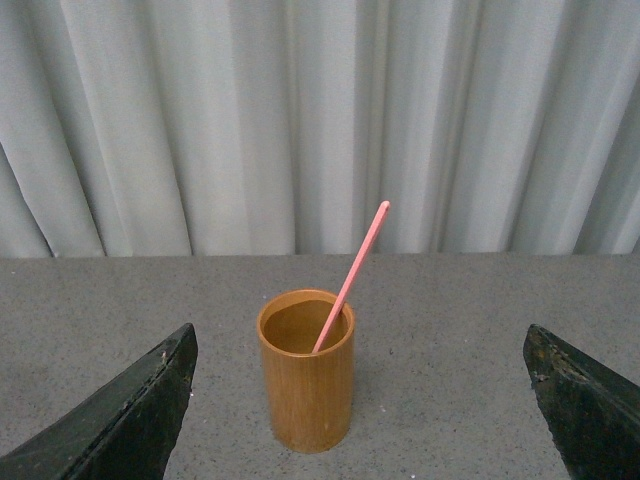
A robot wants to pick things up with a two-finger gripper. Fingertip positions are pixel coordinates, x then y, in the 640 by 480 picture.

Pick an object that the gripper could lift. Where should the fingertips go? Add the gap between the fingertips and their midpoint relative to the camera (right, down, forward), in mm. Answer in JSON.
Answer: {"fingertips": [[251, 349], [360, 347]], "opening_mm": 90, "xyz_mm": [-12, 86, 330]}

